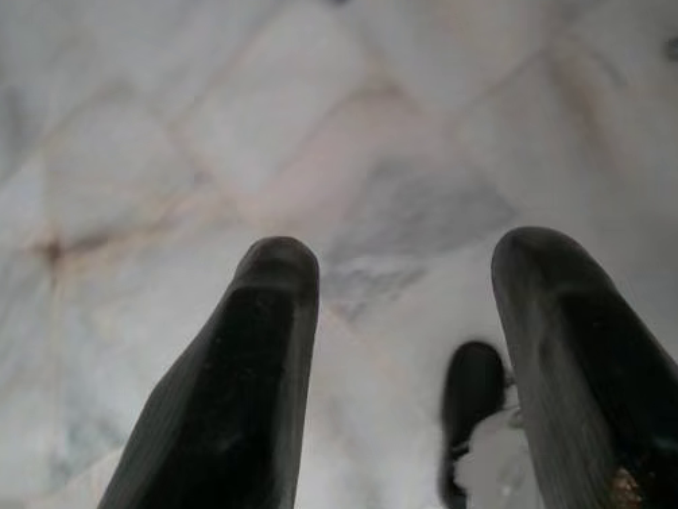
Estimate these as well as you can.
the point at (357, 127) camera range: 70 cm
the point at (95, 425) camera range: 74 cm
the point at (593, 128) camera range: 67 cm
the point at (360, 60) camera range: 71 cm
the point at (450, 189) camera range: 68 cm
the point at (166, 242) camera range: 74 cm
